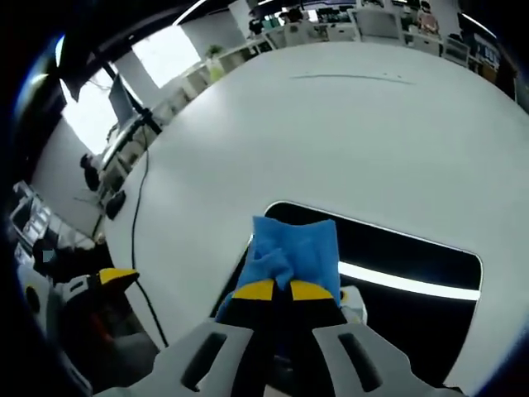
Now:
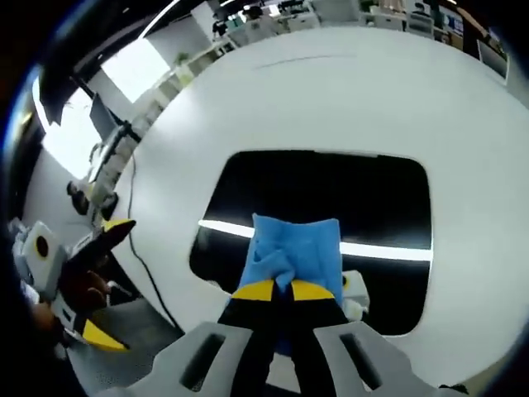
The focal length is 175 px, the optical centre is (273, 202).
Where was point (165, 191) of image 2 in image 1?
[177, 218]
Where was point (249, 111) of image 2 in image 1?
[293, 134]
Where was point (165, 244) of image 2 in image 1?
[173, 289]
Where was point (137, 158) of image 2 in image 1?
[151, 155]
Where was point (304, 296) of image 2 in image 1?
on the gripper
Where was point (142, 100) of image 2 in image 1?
[169, 87]
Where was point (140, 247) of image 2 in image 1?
[142, 275]
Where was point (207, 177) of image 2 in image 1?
[232, 220]
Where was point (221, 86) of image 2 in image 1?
[256, 90]
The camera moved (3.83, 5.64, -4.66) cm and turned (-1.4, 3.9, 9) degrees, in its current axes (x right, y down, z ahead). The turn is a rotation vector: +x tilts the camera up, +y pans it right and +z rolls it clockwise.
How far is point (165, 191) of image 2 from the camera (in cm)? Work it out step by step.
Match in image 1: (177, 218)
Lens distortion: too large to triangulate
Depth by eye: about 25.2 cm
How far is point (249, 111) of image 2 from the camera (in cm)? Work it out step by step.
Match in image 1: (293, 134)
Lens distortion: too large to triangulate
Depth by eye: about 26.3 cm
